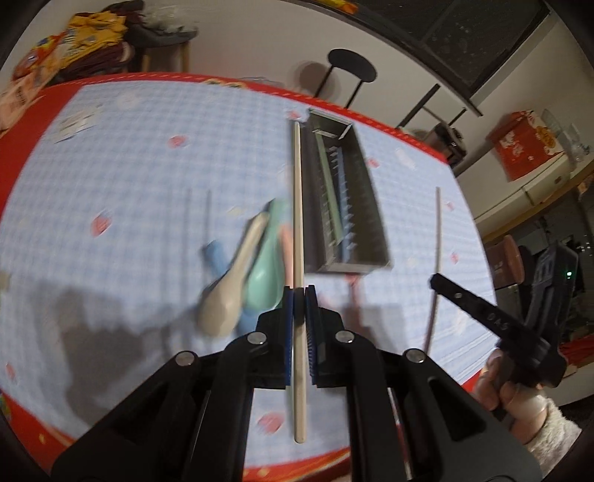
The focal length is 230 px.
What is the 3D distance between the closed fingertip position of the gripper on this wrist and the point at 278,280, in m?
0.113

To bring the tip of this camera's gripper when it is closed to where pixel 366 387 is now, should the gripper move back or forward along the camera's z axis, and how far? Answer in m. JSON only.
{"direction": "back", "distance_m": 0.080}

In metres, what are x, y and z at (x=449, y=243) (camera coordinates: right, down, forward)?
(0.337, 0.012, 0.427)

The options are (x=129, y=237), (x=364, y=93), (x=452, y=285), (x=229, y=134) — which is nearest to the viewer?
(x=452, y=285)

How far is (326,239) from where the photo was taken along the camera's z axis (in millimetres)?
259

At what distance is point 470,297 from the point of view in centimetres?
15.5

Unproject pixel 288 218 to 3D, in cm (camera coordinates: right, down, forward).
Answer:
(-1.1, -2.5, 29.6)

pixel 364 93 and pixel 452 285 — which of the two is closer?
pixel 452 285

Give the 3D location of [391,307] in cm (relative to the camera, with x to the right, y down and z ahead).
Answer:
(13.5, 9.9, 30.0)

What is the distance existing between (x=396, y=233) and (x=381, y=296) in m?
0.122

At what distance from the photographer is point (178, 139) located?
0.931 ft

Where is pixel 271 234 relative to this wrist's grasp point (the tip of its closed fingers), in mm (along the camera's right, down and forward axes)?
(-28, -39, 127)

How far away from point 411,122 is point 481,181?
0.810m

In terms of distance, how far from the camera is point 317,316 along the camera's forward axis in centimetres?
9.1

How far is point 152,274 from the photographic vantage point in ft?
0.672

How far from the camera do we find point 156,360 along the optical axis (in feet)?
0.560

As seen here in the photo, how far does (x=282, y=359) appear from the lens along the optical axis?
0.225 ft

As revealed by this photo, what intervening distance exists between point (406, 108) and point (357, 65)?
0.612m

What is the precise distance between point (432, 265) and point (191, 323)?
399 millimetres

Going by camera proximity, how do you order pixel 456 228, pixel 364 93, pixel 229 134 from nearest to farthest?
pixel 229 134 → pixel 456 228 → pixel 364 93

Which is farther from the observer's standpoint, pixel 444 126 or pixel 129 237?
pixel 444 126

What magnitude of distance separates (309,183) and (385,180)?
0.180 meters

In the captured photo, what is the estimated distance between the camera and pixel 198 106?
32.5 cm

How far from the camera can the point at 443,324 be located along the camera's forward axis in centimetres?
32.6

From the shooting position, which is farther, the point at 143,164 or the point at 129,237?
the point at 143,164

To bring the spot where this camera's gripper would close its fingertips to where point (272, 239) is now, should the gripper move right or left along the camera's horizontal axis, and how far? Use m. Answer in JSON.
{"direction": "left", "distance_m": 0.027}

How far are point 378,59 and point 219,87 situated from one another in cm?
104.7
